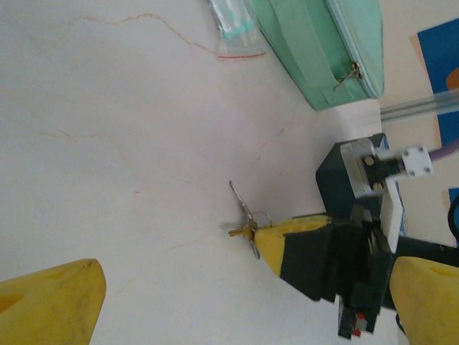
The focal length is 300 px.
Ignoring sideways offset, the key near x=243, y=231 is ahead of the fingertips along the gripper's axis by 13.8 centimeters.
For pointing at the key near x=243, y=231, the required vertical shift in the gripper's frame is down.
